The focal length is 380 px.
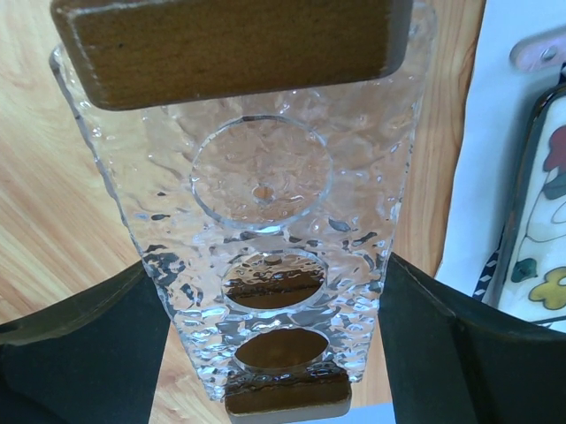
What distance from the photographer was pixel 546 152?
0.18 metres

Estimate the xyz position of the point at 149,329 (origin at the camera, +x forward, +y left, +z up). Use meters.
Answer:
(0.114, 0.040, -0.035)

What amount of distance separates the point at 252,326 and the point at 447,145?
14.0 cm

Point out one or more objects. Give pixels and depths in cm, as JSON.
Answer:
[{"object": "tray", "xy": [264, 168], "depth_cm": 8.6}]

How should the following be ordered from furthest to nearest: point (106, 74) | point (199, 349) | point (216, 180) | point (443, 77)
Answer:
point (443, 77) → point (199, 349) → point (216, 180) → point (106, 74)

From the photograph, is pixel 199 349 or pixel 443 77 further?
pixel 443 77

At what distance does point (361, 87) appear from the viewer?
0.08 meters

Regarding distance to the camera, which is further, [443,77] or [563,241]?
[563,241]

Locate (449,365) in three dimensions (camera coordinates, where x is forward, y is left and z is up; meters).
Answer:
(0.079, -0.034, -0.032)

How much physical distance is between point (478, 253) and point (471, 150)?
9.3 cm

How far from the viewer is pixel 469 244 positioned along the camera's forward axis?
255 millimetres

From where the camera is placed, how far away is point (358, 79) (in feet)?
0.23

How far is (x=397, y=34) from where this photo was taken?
0.06 metres

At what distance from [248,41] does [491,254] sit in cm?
25.8

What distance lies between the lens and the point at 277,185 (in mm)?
89

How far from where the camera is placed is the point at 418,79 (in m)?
0.08

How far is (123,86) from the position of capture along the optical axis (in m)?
0.07
